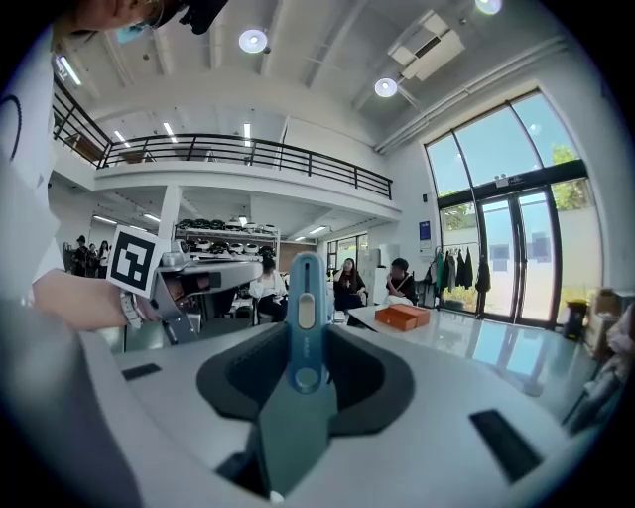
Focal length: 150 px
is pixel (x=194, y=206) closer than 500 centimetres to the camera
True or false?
true
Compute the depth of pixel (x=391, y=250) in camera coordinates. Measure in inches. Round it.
Roughly 122 inches.
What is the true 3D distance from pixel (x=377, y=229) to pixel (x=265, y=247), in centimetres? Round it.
About 293 centimetres, straight-line.
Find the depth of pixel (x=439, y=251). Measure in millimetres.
It's 2248 millimetres away.
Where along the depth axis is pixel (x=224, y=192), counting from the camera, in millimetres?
It's roughly 2067 millimetres from the lens.
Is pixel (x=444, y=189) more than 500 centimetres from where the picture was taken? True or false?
false
